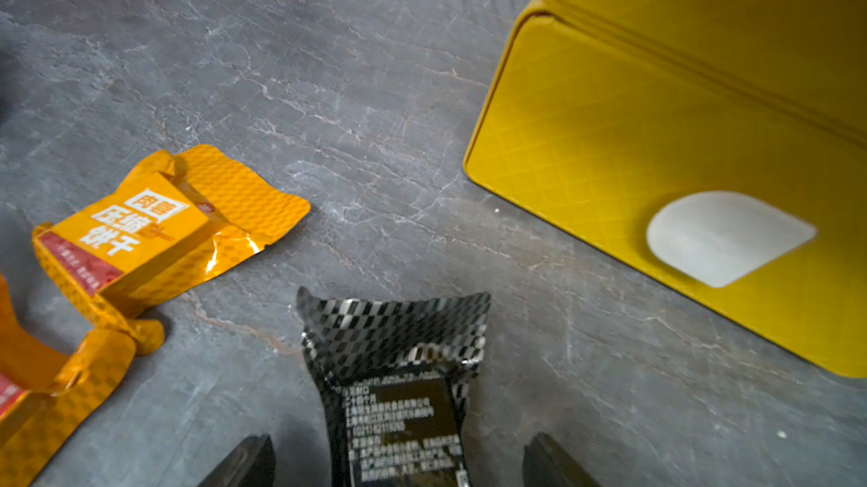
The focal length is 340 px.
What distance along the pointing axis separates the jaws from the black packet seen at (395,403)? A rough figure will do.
Around 1 centimetre
